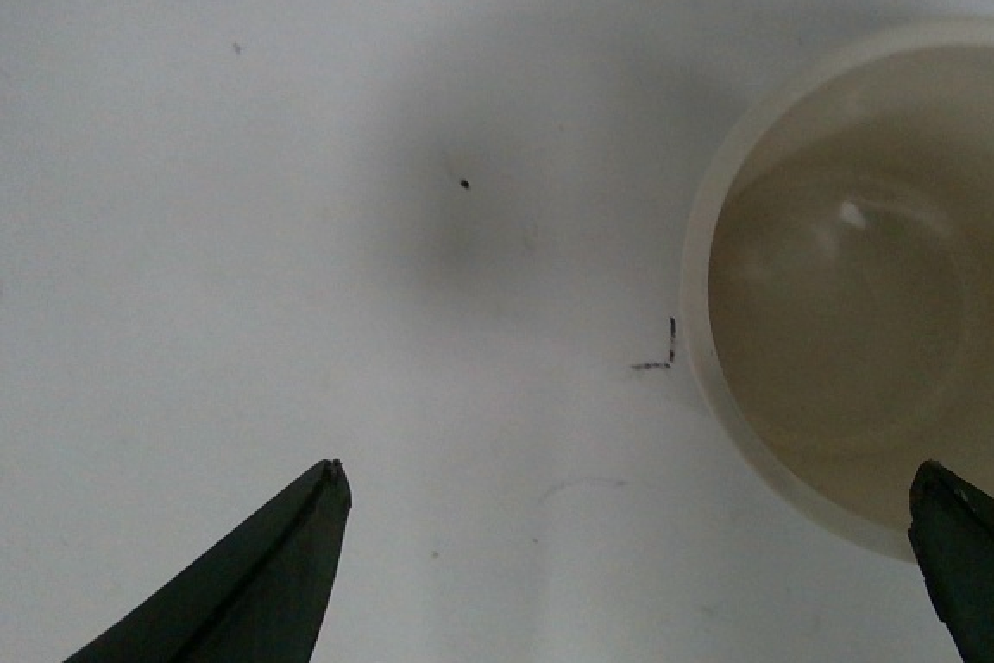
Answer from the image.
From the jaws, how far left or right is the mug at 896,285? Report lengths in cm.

Right 8.6 cm.

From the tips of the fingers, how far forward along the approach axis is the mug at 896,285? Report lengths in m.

0.090 m.

